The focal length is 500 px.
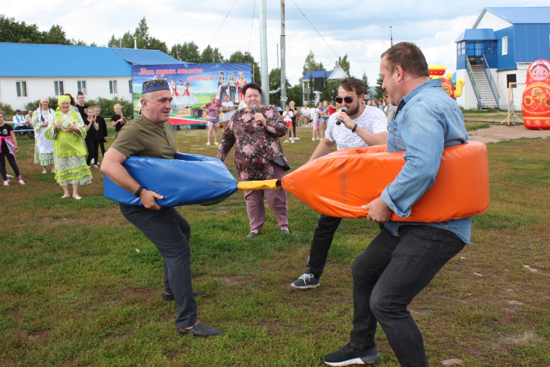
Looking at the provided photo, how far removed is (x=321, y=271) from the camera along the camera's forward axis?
16.4 ft

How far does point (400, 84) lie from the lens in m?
2.86

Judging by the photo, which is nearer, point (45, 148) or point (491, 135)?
point (45, 148)

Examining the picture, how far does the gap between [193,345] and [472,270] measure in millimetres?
3151

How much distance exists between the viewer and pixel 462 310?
4287 millimetres

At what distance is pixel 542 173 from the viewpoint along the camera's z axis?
11263 mm

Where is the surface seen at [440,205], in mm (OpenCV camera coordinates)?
(909, 120, 2701)

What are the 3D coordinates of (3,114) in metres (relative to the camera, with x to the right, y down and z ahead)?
(-6.58, -1.67, 12.30)

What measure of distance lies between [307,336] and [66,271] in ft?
10.2

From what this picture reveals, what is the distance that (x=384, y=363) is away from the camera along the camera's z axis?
3.52m

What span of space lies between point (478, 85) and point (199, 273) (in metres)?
43.4

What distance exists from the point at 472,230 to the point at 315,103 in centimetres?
4595

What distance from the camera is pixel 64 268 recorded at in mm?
5757

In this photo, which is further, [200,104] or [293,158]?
[200,104]

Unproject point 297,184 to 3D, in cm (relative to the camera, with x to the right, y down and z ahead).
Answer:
(15, 1, 334)

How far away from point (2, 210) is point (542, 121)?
22244 millimetres

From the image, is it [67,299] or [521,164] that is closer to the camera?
[67,299]

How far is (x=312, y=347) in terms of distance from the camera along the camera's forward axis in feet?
12.4

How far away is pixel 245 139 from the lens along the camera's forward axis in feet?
22.2

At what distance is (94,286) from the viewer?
17.0 feet

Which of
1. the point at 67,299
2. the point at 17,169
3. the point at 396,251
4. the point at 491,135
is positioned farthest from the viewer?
the point at 491,135

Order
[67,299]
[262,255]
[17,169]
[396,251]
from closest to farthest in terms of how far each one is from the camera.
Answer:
1. [396,251]
2. [67,299]
3. [262,255]
4. [17,169]

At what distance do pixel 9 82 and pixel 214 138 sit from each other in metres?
35.3
